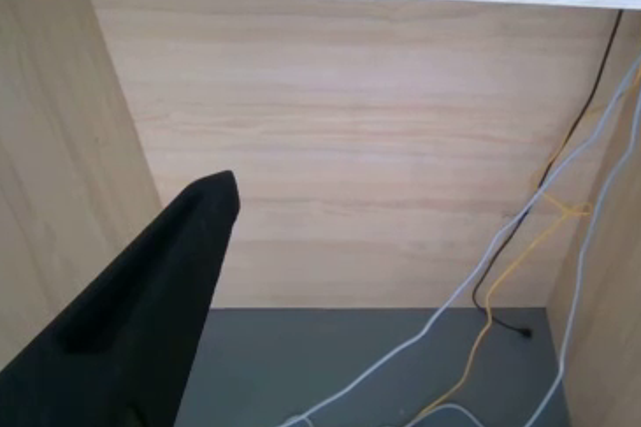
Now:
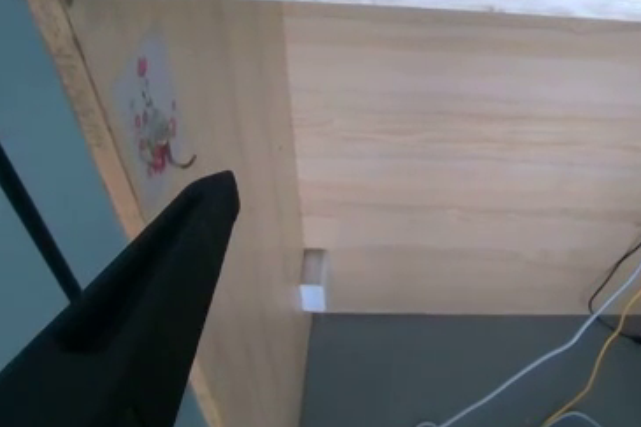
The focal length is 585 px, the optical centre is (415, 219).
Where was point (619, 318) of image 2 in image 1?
[510, 312]
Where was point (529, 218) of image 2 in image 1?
[393, 209]
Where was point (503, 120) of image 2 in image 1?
[339, 110]
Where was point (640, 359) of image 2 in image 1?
[522, 351]
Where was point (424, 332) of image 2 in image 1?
[309, 324]
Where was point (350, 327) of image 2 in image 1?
[236, 318]
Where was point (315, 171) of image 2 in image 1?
[165, 161]
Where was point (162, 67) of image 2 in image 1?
out of view
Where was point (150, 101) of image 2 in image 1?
out of view
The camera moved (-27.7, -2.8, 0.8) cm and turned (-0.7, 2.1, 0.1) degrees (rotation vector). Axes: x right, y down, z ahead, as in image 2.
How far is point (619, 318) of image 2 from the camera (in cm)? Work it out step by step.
In image 1: (510, 312)
Lens distortion: small
With the camera's turn undone = (510, 312) rotated by (0.7, -2.1, -0.1) degrees = (488, 304)
Parallax in x = 488 - 619 = -131 px
Pixels from centre = 488 - 415 = 73 px
Depth = (focal length * move right - pixels from centre * move ahead) / parallax = (585 * (-27.7) - 73 * 0.8) / (-131) = (-16204.5 - 58.4) / (-131) = -16262.9 / (-131) = 124.1 cm
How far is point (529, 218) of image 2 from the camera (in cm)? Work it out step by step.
In image 1: (393, 209)
Lens distortion: small
With the camera's turn undone = (393, 209) rotated by (0.7, -2.1, -0.1) degrees = (371, 202)
Parallax in x = 371 - 529 = -158 px
Pixels from centre = 371 - 415 = -44 px
Depth = (focal length * move right - pixels from centre * move ahead) / parallax = (585 * (-27.7) - (-44) * 0.8) / (-158) = (-16204.5 - (-35.2)) / (-158) = -16169.3 / (-158) = 102.3 cm
